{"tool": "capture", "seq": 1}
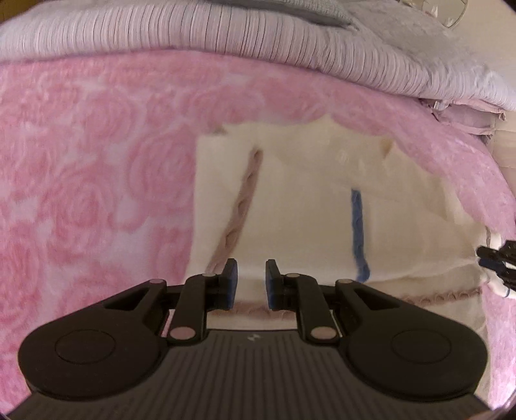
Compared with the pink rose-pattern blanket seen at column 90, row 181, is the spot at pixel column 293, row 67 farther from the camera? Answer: yes
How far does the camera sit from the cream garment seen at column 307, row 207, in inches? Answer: 10.4
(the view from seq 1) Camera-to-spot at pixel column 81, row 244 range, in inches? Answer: 7.6
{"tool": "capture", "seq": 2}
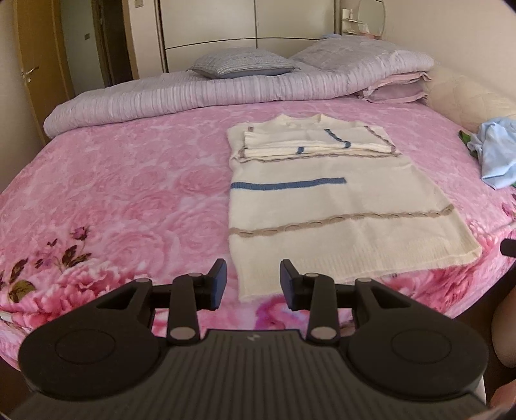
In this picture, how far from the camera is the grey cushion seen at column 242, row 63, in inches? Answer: 35.1
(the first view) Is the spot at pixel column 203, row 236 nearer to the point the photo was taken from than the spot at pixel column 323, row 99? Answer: yes
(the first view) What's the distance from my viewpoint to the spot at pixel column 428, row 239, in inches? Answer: 11.1
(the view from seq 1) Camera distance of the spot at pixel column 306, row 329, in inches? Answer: 2.4
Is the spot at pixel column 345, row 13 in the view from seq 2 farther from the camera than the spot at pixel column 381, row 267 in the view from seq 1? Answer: yes
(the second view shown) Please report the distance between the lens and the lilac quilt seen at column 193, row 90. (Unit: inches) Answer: 33.3
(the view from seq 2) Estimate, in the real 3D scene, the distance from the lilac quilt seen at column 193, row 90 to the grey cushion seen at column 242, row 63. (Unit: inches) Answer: 9.6
